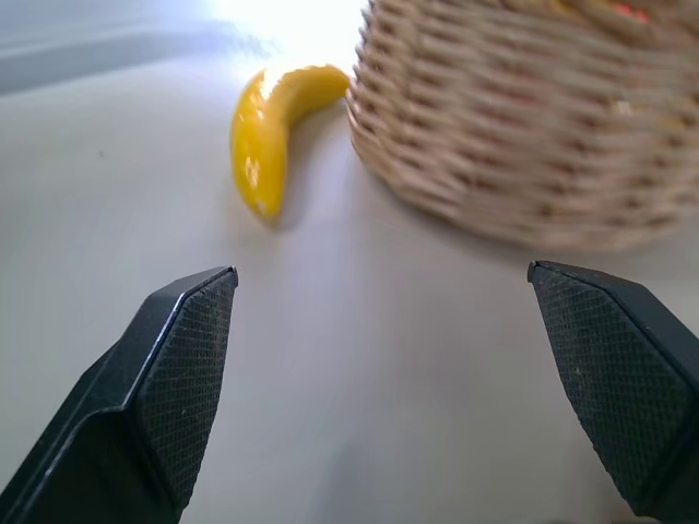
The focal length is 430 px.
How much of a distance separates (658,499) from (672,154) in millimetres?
156

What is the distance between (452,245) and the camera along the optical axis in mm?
203

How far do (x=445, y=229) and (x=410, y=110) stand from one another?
0.193 ft

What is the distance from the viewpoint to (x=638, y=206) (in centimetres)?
18.5

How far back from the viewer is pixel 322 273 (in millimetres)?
190

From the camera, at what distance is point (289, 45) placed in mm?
381

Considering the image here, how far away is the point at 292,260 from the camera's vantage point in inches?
7.69

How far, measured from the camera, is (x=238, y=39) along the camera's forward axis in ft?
1.262

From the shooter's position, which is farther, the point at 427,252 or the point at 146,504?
the point at 427,252

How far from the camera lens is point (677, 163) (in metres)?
0.173

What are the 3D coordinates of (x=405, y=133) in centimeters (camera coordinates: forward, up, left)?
(19.7, 5.9, -2.8)

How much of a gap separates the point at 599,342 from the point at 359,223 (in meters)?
0.148

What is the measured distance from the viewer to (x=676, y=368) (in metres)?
0.059

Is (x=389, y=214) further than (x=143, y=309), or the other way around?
(x=389, y=214)

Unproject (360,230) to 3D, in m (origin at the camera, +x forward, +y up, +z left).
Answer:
(0.210, 0.015, -0.008)

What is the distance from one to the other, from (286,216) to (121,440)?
0.166 meters

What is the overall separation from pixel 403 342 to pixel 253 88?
17.7 centimetres

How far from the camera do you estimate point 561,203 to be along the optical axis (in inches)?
7.14

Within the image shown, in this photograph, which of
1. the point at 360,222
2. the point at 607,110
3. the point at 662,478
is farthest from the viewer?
the point at 360,222

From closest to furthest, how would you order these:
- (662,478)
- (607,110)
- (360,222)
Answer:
(662,478) → (607,110) → (360,222)

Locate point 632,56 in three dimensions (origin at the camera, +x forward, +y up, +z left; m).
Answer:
(0.142, 0.069, -0.097)

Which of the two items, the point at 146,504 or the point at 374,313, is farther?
the point at 374,313
